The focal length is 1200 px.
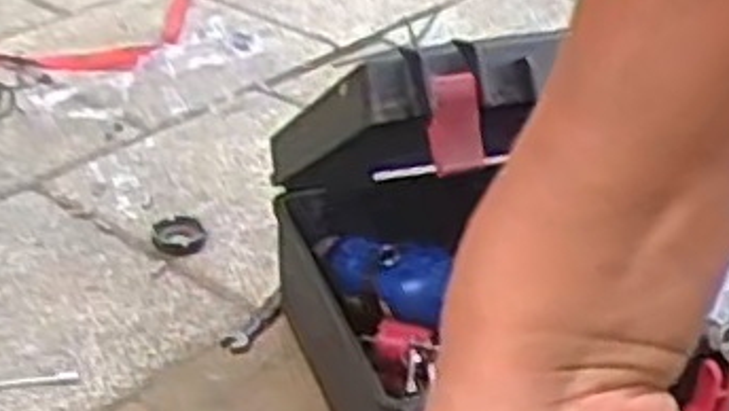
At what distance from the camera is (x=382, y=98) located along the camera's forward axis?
0.55 metres

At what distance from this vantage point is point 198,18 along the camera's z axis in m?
1.11

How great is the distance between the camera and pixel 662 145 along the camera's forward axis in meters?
0.32

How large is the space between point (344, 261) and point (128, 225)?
212 mm

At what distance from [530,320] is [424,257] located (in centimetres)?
38.1

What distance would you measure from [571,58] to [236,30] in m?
0.78

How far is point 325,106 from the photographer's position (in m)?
0.61

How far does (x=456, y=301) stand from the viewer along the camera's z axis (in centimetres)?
32.2

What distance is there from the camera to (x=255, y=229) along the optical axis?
0.86m

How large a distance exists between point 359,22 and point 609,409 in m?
0.89

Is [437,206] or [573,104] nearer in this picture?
[573,104]

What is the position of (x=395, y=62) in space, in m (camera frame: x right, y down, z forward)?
(0.014, -0.065, 0.550)

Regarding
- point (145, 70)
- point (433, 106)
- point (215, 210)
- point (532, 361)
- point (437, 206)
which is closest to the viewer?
point (532, 361)

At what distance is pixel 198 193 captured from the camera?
0.90 m

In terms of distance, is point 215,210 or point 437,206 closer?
point 437,206

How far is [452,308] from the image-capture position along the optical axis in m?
0.32

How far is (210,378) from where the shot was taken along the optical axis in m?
0.73

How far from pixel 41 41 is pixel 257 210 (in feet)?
1.08

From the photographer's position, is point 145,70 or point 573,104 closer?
point 573,104

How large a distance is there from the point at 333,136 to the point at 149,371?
228mm

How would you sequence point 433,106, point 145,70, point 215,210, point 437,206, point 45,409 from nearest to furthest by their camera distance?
1. point 433,106
2. point 45,409
3. point 437,206
4. point 215,210
5. point 145,70

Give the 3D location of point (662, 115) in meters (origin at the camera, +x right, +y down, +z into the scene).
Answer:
(0.080, -0.024, 0.322)

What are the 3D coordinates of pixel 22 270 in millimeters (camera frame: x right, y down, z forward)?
(-228, 43, 804)
